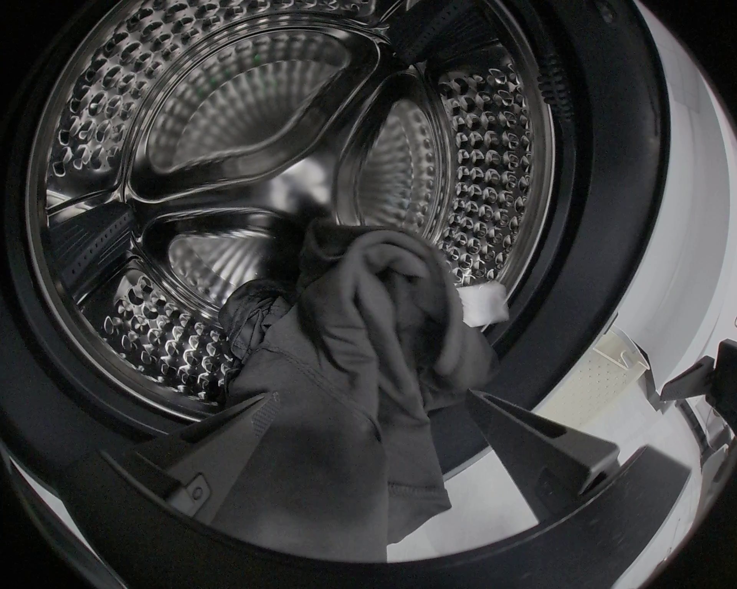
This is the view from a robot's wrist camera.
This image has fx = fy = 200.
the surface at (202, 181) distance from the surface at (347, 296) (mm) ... 238
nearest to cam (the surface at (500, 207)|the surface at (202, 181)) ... surface at (202, 181)
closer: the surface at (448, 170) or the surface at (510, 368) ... surface at (510, 368)
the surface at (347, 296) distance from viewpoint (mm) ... 99
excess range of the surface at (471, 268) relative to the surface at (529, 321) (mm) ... 150
